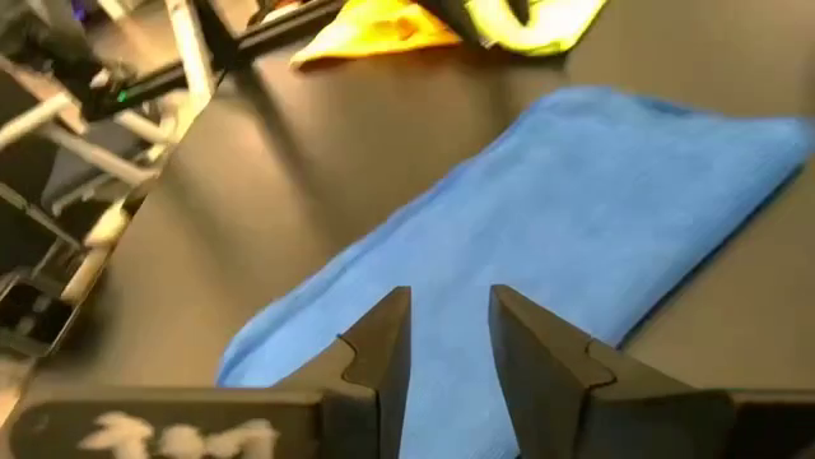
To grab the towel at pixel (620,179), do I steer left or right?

right

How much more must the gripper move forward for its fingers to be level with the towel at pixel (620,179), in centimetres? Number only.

11.0

